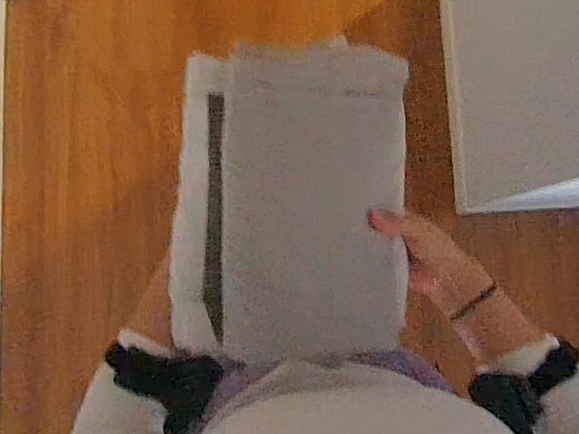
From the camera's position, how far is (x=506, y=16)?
109.2cm

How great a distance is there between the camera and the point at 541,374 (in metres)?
0.435

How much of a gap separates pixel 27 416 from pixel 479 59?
1561 mm

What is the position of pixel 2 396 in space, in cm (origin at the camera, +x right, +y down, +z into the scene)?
(-80.7, 50.5, 137.7)

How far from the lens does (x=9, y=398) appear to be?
1375 millimetres

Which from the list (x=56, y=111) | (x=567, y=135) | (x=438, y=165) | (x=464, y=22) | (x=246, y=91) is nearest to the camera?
(x=246, y=91)

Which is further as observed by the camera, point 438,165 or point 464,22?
point 438,165

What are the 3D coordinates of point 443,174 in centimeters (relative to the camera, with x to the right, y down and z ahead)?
(55.9, -15.3, 171.0)

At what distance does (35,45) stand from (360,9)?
3.353 ft

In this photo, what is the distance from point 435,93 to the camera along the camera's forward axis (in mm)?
1565

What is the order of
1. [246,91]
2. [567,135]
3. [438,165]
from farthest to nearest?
[438,165], [567,135], [246,91]

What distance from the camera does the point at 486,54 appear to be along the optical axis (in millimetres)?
1204

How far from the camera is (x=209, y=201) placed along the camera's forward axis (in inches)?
16.14

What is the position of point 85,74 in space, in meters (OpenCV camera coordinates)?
(-0.643, -0.452, 1.507)

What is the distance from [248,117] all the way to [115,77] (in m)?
1.282

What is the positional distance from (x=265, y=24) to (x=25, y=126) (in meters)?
0.801

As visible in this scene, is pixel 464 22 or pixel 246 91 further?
pixel 464 22

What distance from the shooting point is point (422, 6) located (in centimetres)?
148.4

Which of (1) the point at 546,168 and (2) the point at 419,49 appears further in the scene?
(2) the point at 419,49

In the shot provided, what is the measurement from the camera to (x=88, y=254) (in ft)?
4.603

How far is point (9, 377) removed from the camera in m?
1.389

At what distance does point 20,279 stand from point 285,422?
1.284 meters

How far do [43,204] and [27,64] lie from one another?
1.482 ft
